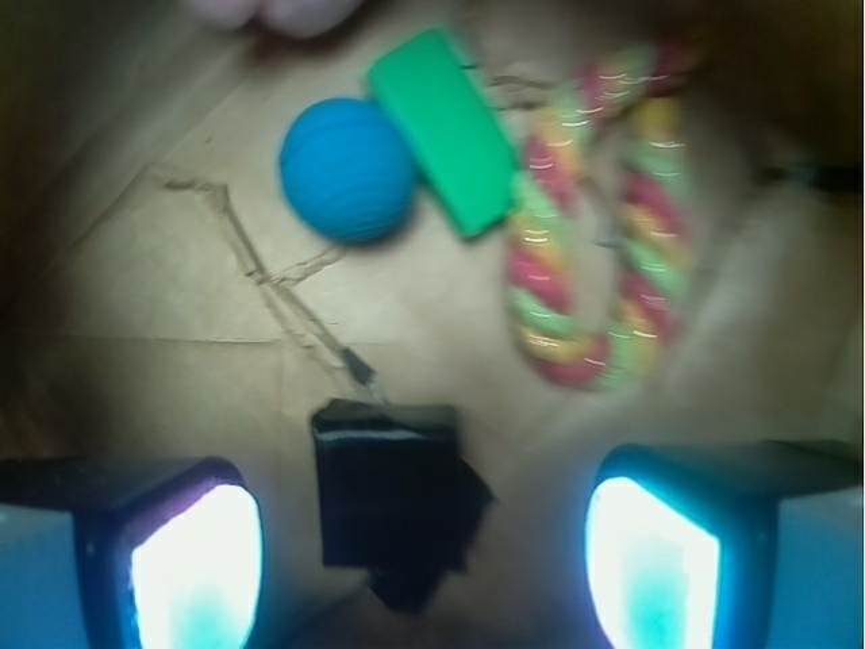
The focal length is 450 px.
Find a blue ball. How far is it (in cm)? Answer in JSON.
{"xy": [348, 171], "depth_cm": 12.6}
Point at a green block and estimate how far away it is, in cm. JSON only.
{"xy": [442, 129], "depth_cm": 14.0}
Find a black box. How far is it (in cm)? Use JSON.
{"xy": [388, 494], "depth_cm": 13.7}
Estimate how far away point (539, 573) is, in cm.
15.7
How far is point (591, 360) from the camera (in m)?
0.14
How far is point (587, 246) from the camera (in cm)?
15.1
